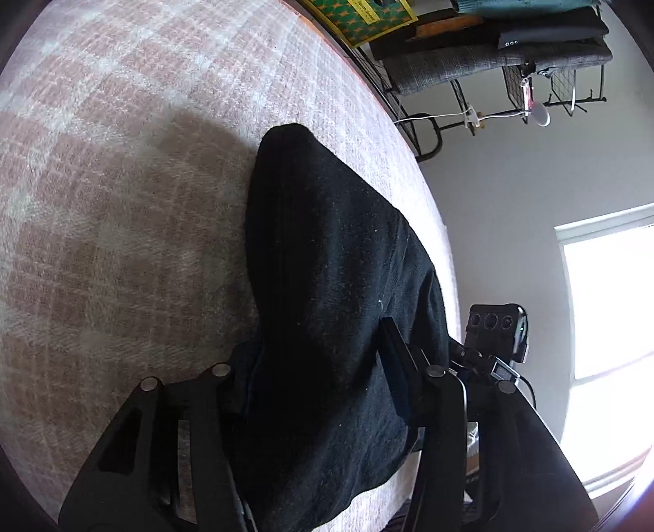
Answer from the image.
How far back from the lens is pixel column 478, row 125 in millimeters?
Approximately 803 millimeters.
Estimate depth: the pink plaid bed cover seen at column 122, row 184. [millimeters]
Approximately 71 millimeters.
What's the straight distance from the pink plaid bed cover seen at column 122, row 184 over to the black folded garment seen at column 327, row 286 in millimeters?
Approximately 95 millimeters.
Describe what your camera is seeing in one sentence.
Black gripper fingers are at a dark piece of folded cloth lying on a pale pinkish plaid cover, with a rack of folded fabrics and a bright window in the background.
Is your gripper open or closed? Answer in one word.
Open
Pixel column 501, row 145 or the black folded garment seen at column 327, row 286: which one is farther away from the camera?
Pixel column 501, row 145.
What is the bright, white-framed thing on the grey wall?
A window
